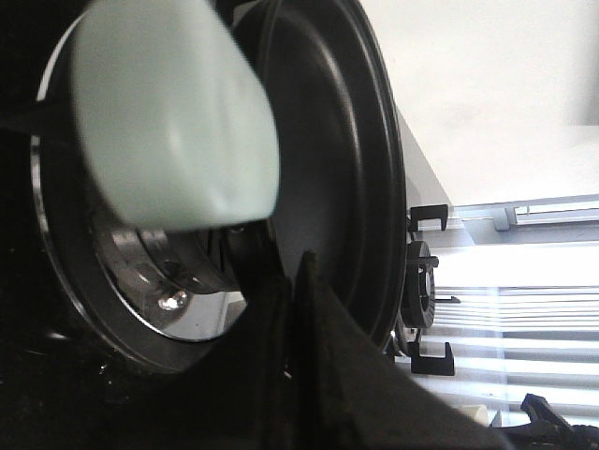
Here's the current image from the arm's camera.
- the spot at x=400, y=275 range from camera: 0.25 meters
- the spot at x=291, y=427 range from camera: 0.08 meters
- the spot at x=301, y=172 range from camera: 0.23 meters
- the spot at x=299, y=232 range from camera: 0.22 meters
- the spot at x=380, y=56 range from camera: 0.25 meters
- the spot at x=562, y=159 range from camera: 0.89 meters
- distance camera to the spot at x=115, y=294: 0.18 meters
